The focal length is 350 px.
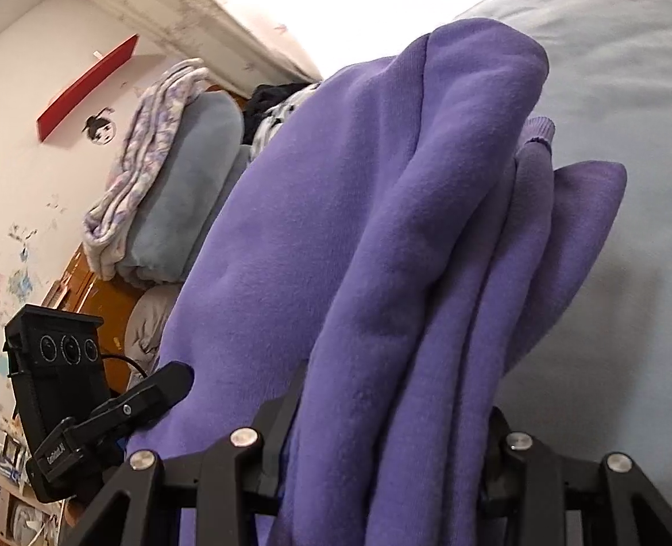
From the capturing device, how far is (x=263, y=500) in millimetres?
72

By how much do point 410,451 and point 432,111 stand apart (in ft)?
0.368

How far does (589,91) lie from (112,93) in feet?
6.137

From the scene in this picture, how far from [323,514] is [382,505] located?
0.047 feet

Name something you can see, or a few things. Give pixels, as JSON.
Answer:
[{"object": "loose cuff", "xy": [537, 134]}]

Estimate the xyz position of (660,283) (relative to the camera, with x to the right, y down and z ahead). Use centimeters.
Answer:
(20.5, 0.6, 15.3)

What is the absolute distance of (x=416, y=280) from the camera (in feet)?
0.303

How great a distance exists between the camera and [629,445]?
125 mm

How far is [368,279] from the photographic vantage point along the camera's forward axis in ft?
0.302

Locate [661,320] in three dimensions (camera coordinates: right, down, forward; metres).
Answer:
(0.196, 0.028, 0.144)

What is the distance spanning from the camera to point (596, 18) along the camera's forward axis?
0.336 metres

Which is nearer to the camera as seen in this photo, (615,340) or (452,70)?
(452,70)

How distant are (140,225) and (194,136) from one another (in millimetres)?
297

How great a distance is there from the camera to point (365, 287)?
92 mm

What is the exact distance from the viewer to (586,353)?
0.582 ft

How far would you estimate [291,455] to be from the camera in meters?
0.082

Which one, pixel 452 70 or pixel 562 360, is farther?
pixel 562 360
